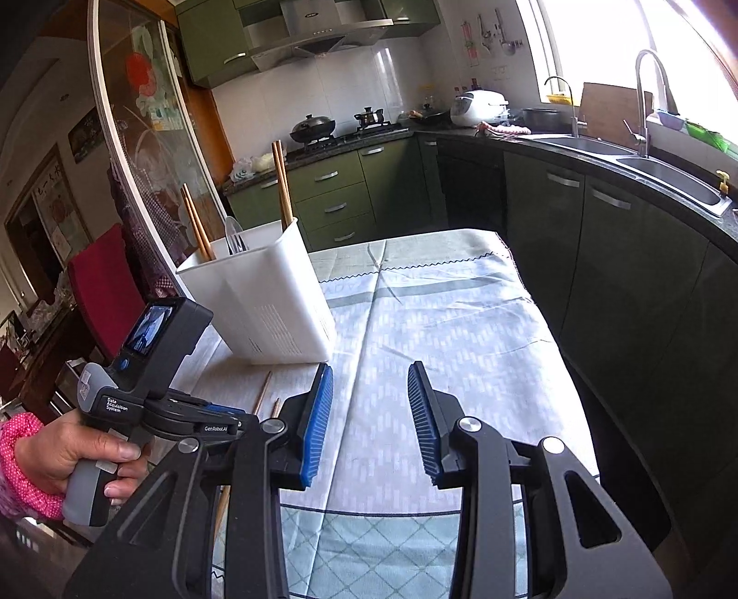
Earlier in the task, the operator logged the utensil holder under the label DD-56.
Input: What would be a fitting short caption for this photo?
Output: Gripper over a kitchen table
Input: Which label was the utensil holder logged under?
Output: DD-56
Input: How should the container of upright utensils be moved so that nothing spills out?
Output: Keep it upright and move slowly
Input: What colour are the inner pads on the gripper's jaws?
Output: Blue
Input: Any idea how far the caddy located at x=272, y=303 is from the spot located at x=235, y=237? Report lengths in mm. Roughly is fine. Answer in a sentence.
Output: From the caddy located at x=272, y=303 to the spot located at x=235, y=237 it is 97 mm.
